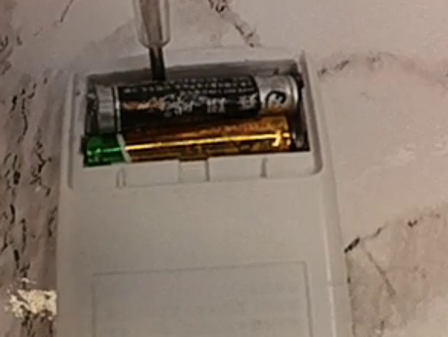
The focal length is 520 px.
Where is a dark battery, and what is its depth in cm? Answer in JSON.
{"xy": [156, 105], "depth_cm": 10.3}
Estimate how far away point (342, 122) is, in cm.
11.3
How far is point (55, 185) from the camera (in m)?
0.12
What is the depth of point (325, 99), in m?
0.12
